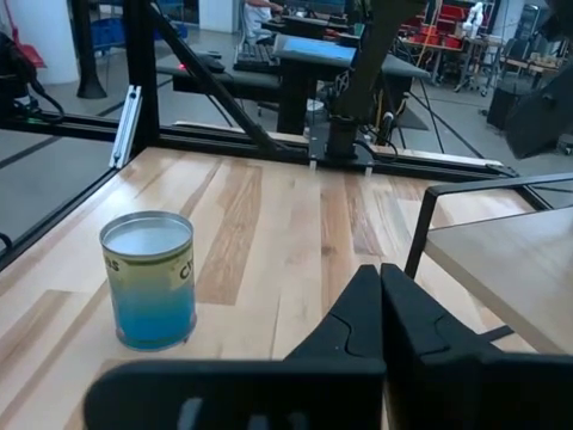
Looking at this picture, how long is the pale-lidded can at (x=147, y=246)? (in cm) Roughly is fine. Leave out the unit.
11
